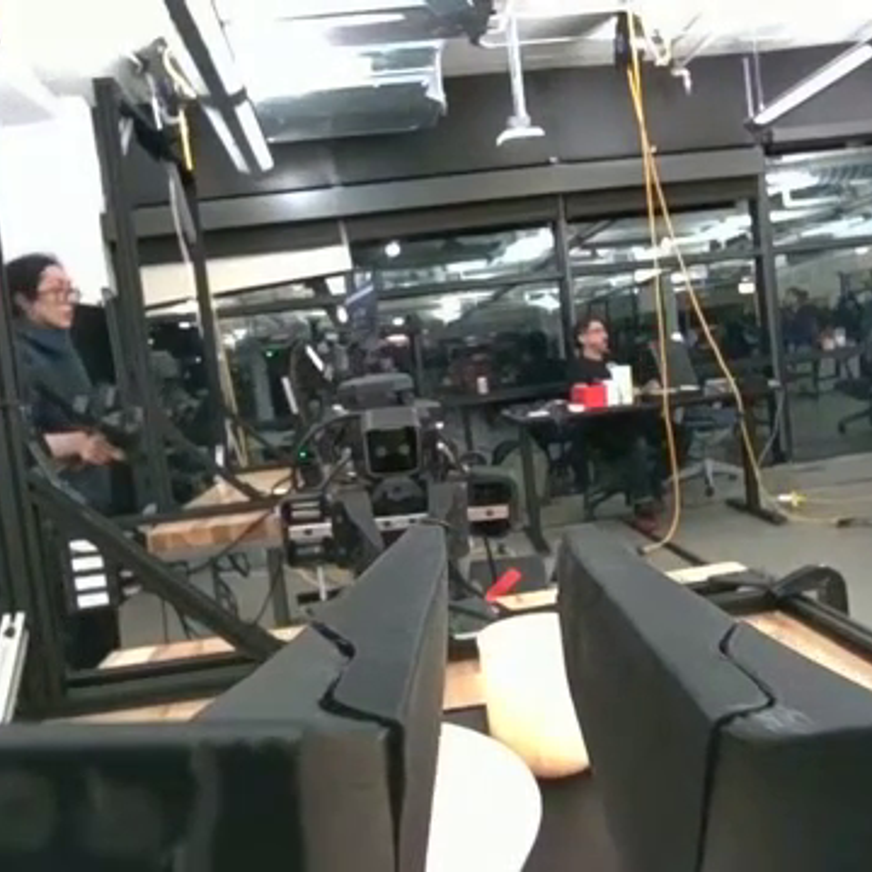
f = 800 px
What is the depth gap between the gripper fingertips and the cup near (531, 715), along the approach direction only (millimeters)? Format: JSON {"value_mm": 321}
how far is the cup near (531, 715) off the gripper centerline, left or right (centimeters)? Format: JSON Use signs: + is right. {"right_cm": 5.0}
